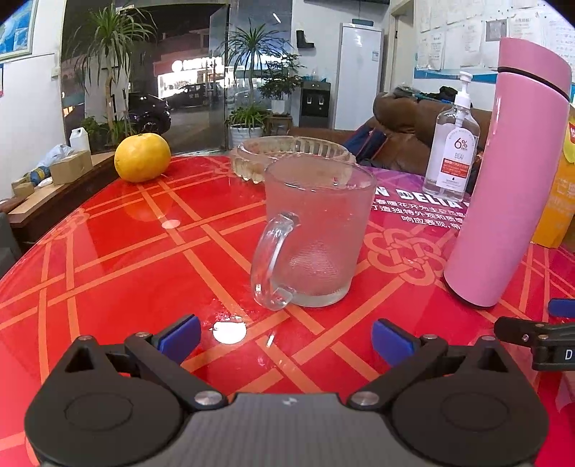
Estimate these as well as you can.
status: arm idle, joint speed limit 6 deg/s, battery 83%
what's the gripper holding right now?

it isn't holding anything.

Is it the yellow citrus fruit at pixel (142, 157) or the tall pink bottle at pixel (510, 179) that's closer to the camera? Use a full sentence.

When the yellow citrus fruit at pixel (142, 157) and the tall pink bottle at pixel (510, 179) are compared by distance to the camera, the closer is the tall pink bottle.

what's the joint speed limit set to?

6 deg/s

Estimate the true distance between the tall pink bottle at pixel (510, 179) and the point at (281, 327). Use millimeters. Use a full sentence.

The tall pink bottle at pixel (510, 179) and the point at (281, 327) are 189 millimetres apart.

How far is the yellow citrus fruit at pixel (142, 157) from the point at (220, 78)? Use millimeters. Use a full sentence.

distance from the yellow citrus fruit at pixel (142, 157) to the point at (220, 78) is roughly 3187 millimetres

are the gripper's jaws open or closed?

they're open.

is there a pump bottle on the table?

yes, there's a clear pump bottle towards the back right of the table.

